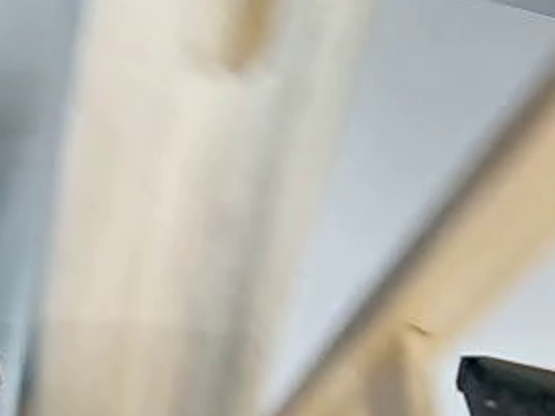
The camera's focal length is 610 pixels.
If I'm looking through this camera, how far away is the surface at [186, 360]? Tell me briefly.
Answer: Measured from the camera, the surface at [186, 360] is 8.5 cm away.
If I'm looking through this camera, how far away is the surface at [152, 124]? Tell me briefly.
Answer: Measured from the camera, the surface at [152, 124] is 8.2 cm away.
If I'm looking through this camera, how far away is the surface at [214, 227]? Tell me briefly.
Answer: Measured from the camera, the surface at [214, 227] is 8.6 cm away.
